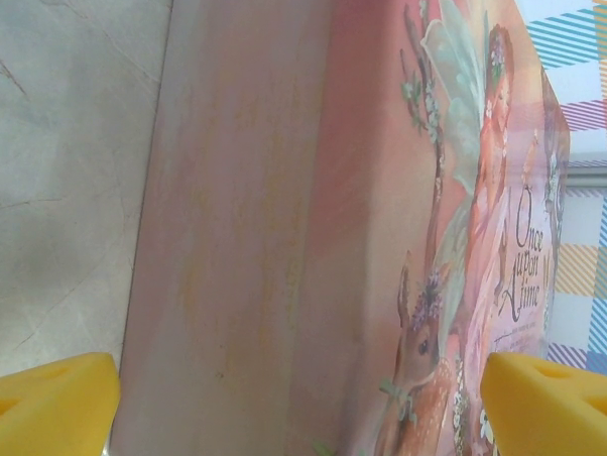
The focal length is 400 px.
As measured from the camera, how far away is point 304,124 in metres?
0.088

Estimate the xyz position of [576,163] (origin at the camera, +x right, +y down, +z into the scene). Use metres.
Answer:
(0.468, -0.110, 0.679)

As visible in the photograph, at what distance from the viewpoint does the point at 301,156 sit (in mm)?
87

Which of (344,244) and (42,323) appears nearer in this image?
(344,244)

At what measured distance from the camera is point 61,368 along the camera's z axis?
0.262 ft

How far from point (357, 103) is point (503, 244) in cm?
9.4

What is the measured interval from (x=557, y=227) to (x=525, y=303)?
7.8cm

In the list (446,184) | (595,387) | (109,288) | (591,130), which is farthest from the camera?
(591,130)

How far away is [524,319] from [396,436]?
0.398ft

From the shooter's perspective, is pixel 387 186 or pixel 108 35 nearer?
pixel 387 186

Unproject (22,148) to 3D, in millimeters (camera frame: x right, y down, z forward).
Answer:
(-74, -21, 102)

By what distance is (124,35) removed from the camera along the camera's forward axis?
11.9 centimetres

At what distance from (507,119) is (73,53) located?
14.0cm

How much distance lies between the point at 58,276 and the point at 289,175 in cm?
7.5

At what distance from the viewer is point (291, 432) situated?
81 mm

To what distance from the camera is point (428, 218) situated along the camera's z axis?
92 millimetres

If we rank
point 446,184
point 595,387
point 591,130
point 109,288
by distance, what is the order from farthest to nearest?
1. point 591,130
2. point 109,288
3. point 446,184
4. point 595,387

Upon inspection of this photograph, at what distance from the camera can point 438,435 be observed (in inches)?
4.22

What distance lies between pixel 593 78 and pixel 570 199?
0.329m

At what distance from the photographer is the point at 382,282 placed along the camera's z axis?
0.078 m

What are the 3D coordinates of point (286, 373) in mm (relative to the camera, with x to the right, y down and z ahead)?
(-3, 31, 83)

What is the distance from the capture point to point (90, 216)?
4.57 inches

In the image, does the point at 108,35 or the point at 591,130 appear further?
the point at 591,130
